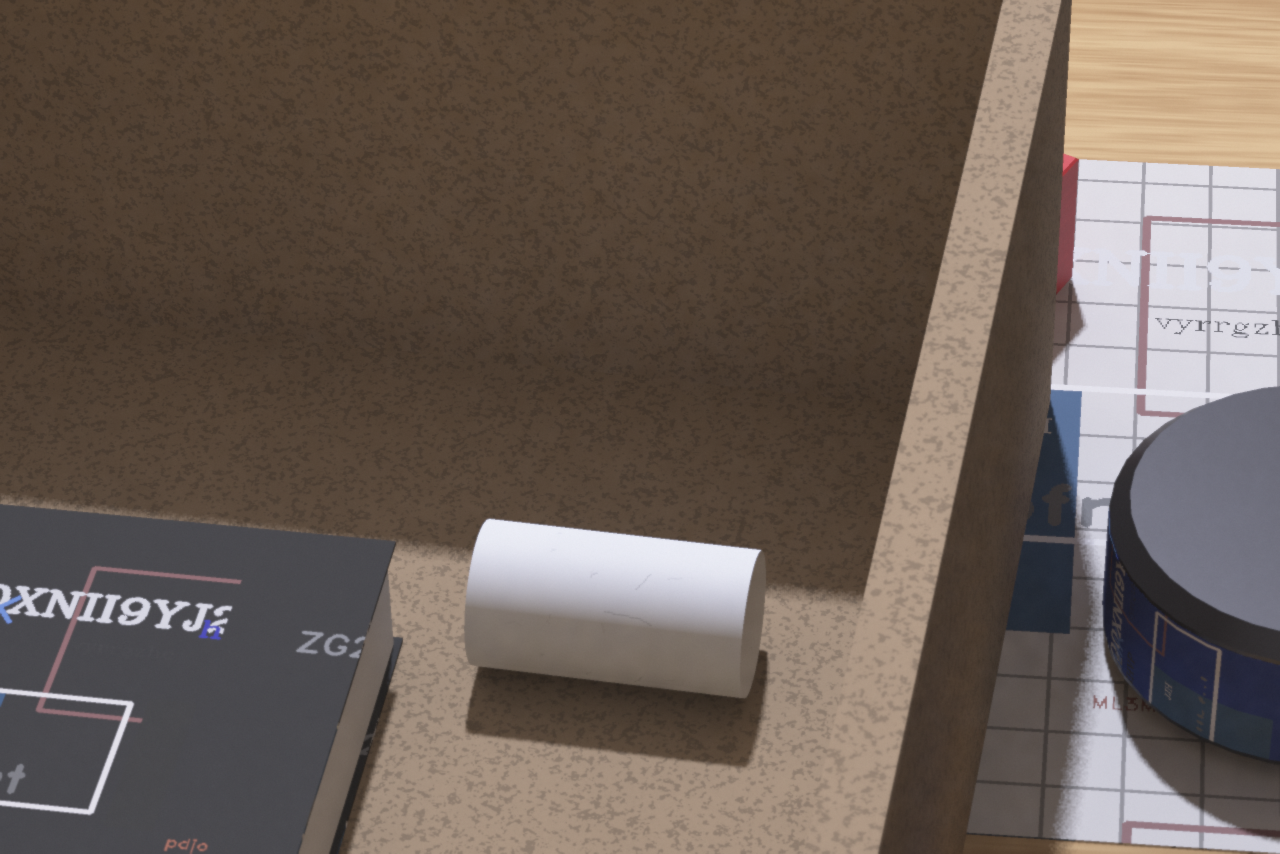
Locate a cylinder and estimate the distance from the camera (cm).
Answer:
(615, 608), 82.9 cm

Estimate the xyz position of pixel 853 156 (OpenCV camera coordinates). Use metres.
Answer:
(0.044, -0.056, 0.875)

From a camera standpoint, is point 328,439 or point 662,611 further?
point 328,439

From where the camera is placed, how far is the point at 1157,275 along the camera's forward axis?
953 millimetres

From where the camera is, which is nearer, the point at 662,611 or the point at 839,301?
the point at 662,611

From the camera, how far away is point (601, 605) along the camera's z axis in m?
0.829

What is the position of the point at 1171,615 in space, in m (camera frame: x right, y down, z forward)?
(0.103, 0.037, 0.819)

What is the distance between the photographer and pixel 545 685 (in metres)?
0.848

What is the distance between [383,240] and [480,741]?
131 millimetres

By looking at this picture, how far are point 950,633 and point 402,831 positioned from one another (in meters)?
0.138

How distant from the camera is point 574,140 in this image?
2.907 ft

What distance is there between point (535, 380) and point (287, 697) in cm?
13.9

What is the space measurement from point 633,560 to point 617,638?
0.052 ft

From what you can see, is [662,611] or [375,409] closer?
[662,611]

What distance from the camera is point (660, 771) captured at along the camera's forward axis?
0.828 m

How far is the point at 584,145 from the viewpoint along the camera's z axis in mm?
886

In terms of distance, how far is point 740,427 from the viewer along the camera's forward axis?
0.909 meters

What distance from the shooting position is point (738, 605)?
2.707 feet
